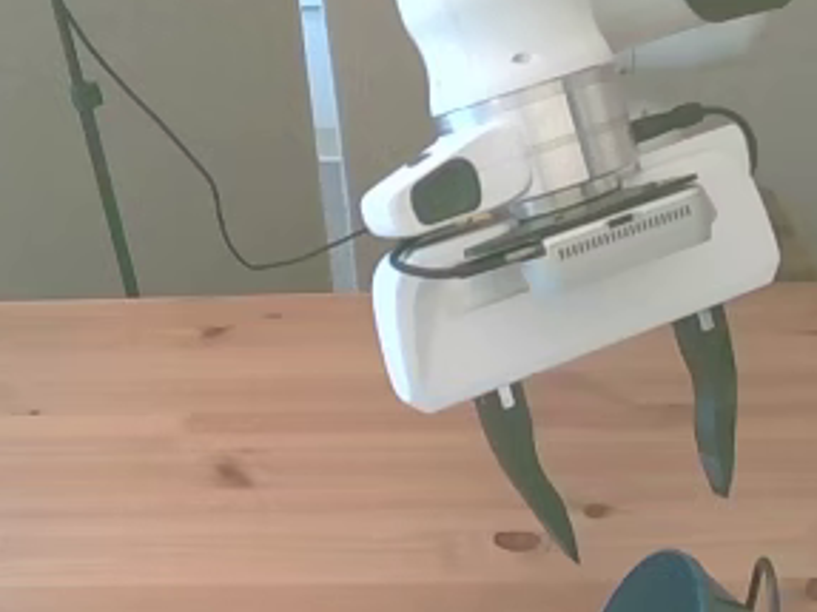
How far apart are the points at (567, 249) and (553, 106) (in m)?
0.070
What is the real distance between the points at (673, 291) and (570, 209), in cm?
7.0
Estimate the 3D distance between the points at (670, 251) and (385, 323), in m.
0.141
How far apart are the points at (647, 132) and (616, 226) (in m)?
0.049
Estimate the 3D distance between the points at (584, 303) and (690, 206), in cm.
7.1
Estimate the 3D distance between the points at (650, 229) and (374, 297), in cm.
13.5
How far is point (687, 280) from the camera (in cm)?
53.5
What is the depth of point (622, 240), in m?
0.526
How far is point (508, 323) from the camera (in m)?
0.513
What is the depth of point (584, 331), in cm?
52.4
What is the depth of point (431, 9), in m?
0.481
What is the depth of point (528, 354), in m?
0.518
